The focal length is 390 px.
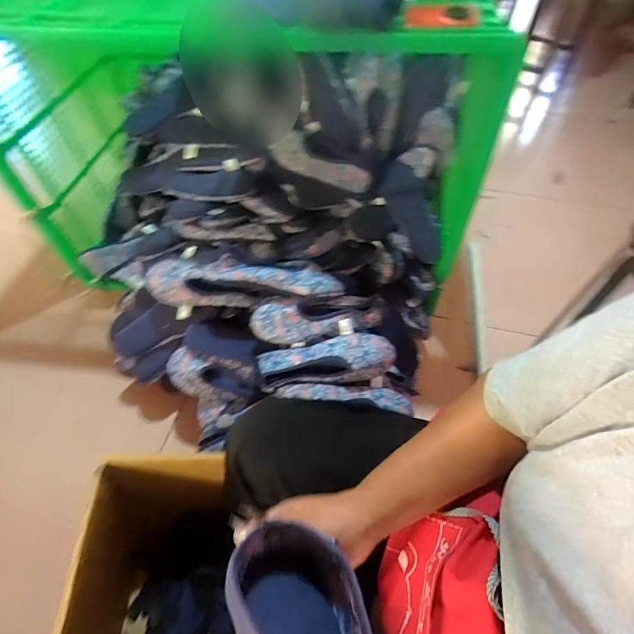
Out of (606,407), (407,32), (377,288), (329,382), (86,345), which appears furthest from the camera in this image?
(86,345)

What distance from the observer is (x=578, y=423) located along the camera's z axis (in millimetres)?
287

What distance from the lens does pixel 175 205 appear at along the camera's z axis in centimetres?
92.0

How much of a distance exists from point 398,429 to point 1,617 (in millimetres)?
971

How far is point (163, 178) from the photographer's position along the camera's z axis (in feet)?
3.41

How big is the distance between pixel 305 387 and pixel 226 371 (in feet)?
0.57

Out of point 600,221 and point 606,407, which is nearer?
point 606,407

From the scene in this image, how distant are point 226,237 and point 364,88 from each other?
44.9 cm

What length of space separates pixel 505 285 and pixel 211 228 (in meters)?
1.07

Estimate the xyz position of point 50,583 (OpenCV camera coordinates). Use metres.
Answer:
(-0.597, 0.597, 0.882)

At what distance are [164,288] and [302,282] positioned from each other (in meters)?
0.28

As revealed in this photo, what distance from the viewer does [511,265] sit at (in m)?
1.39

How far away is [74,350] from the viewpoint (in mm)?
1097

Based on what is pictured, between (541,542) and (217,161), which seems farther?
(217,161)

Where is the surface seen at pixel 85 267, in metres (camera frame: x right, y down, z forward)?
(-0.646, -0.137, 1.097)

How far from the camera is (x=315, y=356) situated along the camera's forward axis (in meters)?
0.73

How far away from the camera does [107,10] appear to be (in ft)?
3.42

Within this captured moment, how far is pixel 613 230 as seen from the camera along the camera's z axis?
4.612ft

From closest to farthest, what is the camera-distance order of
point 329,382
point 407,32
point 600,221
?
point 407,32
point 329,382
point 600,221

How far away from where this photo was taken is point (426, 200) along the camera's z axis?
993mm

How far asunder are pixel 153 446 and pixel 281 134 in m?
0.80

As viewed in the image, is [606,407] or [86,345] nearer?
[606,407]

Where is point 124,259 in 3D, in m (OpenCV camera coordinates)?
(-0.529, -0.158, 1.081)
